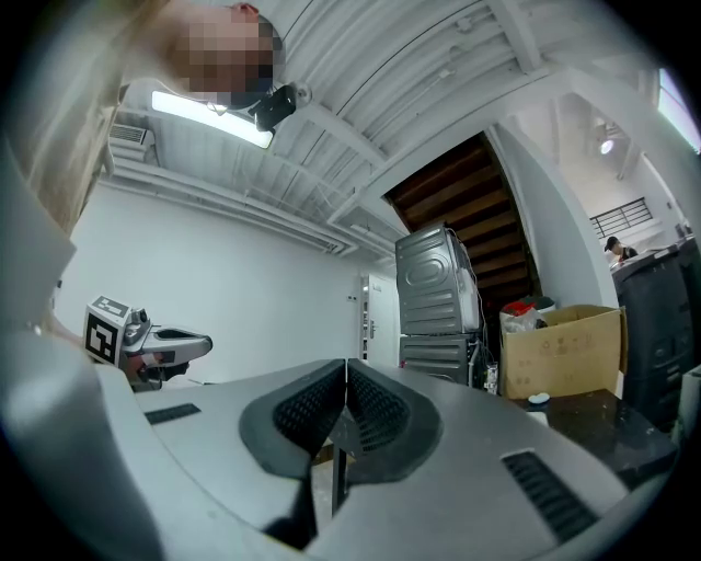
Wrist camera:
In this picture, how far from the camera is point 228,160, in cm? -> 140.6 cm
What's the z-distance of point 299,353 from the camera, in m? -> 2.135 m
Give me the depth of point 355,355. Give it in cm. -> 268.5 cm
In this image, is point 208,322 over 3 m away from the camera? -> no
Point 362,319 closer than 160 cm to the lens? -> no
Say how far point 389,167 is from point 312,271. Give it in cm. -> 179.0 cm
